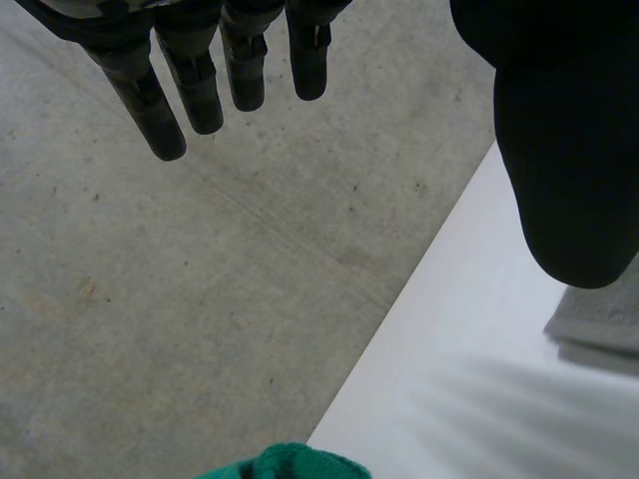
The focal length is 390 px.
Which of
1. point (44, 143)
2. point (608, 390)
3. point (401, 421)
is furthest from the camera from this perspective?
point (44, 143)

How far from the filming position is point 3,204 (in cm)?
57.9

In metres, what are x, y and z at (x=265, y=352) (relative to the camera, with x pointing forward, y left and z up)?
(0.620, 0.088, -0.174)

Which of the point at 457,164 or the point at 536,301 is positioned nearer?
the point at 536,301

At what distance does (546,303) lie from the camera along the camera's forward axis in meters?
0.32

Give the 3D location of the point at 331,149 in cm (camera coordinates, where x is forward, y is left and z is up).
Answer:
(69.1, -2.0, 16.5)

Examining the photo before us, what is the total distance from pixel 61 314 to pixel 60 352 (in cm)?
5.5

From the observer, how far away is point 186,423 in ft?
1.92

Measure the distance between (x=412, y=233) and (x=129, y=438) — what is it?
0.55 meters

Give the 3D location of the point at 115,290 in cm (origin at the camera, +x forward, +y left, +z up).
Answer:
(59.1, 31.1, -7.3)

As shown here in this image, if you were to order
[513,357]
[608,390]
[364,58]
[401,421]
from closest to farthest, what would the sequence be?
1. [608,390]
2. [513,357]
3. [401,421]
4. [364,58]

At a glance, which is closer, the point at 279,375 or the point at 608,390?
the point at 608,390

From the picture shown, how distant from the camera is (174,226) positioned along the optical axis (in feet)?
2.04

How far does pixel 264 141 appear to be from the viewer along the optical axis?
26.36 inches

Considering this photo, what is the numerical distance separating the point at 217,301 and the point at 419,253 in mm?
355

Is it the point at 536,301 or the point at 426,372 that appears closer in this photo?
the point at 536,301

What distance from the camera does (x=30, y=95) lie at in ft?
1.99

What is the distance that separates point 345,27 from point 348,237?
398 mm

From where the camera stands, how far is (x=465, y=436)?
304 millimetres

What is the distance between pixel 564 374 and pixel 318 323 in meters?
0.42

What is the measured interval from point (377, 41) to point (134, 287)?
0.62 metres

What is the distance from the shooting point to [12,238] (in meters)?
0.57

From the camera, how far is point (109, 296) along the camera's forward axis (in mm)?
588
